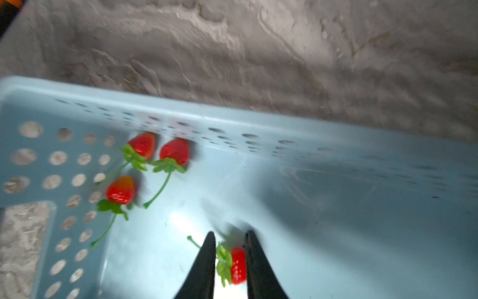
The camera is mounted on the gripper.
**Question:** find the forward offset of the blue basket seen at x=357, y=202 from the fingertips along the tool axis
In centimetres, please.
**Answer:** 3.0

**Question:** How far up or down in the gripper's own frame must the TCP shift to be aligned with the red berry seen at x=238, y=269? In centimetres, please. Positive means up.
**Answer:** -4.2

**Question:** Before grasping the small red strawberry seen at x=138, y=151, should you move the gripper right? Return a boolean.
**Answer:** False

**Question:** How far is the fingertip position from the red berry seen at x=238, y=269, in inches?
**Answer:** 1.7

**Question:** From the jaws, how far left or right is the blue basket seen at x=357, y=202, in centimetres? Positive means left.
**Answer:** -8.9

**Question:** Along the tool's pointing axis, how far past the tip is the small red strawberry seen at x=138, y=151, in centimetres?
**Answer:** 5.9

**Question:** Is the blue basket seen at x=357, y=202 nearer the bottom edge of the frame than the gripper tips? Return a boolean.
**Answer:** False

